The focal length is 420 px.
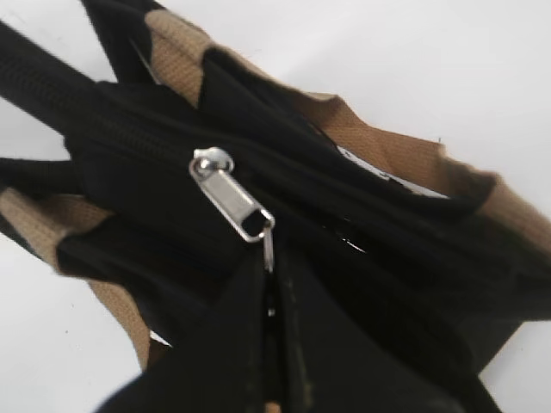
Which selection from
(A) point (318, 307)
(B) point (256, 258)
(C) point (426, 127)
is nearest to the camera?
(A) point (318, 307)

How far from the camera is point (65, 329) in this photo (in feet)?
1.046

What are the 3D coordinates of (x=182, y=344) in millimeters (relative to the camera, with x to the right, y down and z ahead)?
(-16, 26, 73)

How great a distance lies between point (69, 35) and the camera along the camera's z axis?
1.271 feet

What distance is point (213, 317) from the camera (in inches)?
3.21

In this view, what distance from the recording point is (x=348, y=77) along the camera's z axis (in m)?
0.328

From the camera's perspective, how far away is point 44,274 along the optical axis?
13.09 inches

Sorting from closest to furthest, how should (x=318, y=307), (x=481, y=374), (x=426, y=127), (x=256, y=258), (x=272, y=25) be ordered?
(x=318, y=307)
(x=256, y=258)
(x=481, y=374)
(x=426, y=127)
(x=272, y=25)

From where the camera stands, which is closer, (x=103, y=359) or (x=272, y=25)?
(x=103, y=359)

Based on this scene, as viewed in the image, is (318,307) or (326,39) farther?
(326,39)

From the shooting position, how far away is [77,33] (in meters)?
0.386

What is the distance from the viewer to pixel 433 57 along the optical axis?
0.320 m

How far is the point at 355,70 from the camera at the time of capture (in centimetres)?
32.8

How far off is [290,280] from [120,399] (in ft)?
0.152

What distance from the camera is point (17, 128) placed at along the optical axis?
37.1cm

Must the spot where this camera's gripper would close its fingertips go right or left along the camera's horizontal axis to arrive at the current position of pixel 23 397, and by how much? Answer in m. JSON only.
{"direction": "left", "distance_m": 0.185}

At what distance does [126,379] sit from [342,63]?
0.284 m

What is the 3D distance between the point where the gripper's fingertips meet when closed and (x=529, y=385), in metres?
0.226

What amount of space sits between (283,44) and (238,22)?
4.5 cm

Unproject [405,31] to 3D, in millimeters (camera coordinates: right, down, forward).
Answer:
(99, -123, 329)

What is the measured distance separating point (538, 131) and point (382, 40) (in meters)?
0.130

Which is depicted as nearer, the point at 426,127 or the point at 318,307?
the point at 318,307

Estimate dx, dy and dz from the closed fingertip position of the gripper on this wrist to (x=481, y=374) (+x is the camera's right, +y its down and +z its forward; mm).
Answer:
(128, 89, 143)

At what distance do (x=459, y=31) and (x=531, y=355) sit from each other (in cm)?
23.1

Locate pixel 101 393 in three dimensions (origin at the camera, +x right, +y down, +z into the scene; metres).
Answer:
(-0.125, 0.144, 0.302)

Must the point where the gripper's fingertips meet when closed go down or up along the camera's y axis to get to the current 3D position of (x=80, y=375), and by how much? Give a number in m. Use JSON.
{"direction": "down", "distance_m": 0.108}

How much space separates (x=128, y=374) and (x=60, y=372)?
0.054m
